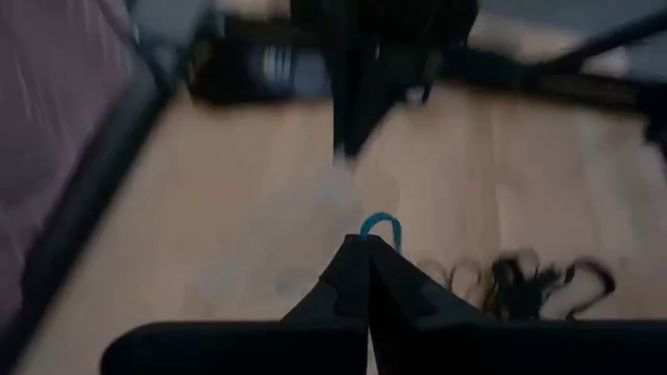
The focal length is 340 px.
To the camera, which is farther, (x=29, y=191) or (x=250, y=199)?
(x=29, y=191)

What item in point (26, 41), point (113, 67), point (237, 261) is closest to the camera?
point (237, 261)

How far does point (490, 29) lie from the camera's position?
61.5 centimetres

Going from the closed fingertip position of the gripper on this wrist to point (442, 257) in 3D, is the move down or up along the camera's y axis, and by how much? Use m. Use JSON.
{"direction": "down", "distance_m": 0.060}

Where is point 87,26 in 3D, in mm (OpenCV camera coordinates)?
(-745, -492, 1000)

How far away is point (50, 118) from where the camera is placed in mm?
967

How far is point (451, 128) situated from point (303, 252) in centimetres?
28.3

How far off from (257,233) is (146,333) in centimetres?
37.0

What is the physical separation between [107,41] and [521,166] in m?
1.247

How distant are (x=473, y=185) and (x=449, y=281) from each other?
13.8cm

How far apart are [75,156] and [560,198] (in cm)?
132.5

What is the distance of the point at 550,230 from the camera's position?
1.373ft

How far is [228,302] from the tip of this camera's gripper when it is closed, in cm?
29.4

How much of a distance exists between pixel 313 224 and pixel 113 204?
0.799ft

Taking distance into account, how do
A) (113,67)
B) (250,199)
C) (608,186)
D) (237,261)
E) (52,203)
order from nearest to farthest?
(237,261)
(250,199)
(608,186)
(52,203)
(113,67)

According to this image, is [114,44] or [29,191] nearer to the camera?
[29,191]

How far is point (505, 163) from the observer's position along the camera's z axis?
0.466 m

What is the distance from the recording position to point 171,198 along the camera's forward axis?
413mm

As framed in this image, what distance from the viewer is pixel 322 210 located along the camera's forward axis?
0.416 m

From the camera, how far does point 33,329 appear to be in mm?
328

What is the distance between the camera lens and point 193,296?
0.358m

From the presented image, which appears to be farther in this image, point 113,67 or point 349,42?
point 113,67

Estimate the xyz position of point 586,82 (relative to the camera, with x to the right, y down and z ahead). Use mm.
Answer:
(406, -175, 541)

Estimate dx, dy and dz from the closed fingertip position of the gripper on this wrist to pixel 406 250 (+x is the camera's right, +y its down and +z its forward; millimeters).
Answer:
(74, 51, 286)

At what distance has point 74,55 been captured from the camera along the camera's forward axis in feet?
3.262

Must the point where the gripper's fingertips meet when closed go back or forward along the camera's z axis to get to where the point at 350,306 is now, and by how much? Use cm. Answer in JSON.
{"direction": "back", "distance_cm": 4.8}

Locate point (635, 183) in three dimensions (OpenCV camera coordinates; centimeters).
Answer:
(41.5, -0.9, 46.2)
